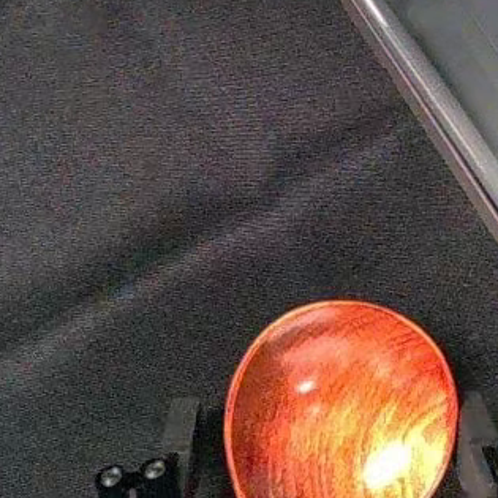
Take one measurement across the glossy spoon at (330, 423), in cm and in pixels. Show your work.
True size ≈ 6.5 cm
Edges: (225, 433), (457, 412)
Size in pixels = √((457 - 225)² + (433 - 412)²) = 233 px
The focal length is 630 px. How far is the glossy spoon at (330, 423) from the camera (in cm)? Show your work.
Depth = focal length · true size / size in pixels = 630 · 6.5 / 233 = 17.6 cm
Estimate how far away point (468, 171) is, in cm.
20.5
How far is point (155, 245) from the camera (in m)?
0.205
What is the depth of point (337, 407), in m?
0.179
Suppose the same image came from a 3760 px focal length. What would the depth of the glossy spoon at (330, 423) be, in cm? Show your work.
Depth = focal length · true size / size in pixels = 3760 · 6.5 / 233 = 104.9 cm
